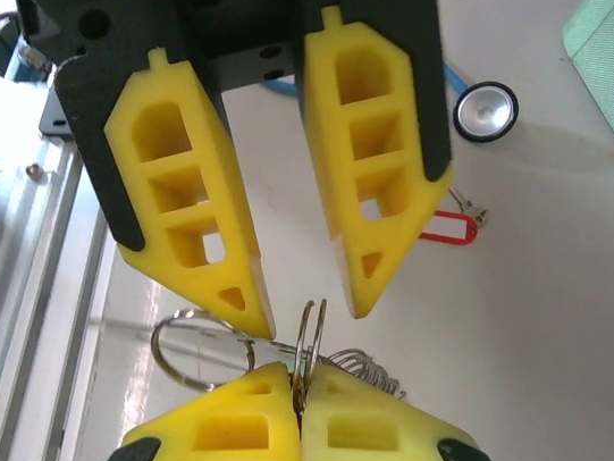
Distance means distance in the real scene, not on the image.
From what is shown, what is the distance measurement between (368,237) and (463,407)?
0.729 feet

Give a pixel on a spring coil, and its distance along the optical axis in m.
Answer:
(368,363), 0.280 m

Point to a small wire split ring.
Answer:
[318,330]

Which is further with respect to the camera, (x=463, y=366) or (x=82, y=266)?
(x=82, y=266)

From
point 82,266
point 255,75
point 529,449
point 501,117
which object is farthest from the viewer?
point 501,117

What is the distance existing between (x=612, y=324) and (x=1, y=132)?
466mm

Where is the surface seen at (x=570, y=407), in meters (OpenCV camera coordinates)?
(0.159, 0.107, 0.273)

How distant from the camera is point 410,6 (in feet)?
0.28

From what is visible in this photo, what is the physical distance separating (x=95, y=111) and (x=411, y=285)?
0.25 meters

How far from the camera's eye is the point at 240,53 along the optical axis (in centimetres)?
11.8

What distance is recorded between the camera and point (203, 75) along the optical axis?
0.11m

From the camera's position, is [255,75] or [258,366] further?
[258,366]

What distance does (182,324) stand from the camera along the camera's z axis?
28.9 centimetres

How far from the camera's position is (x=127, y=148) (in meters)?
0.09

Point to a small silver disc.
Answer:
(485,111)

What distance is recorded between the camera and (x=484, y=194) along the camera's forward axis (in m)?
0.33

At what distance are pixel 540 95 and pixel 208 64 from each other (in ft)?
1.09

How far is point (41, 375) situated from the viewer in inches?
10.89

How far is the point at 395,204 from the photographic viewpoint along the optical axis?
0.337 ft

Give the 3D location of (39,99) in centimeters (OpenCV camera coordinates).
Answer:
(-22.1, -10.8, 35.7)

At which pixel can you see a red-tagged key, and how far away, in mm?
(448, 228), 313 mm
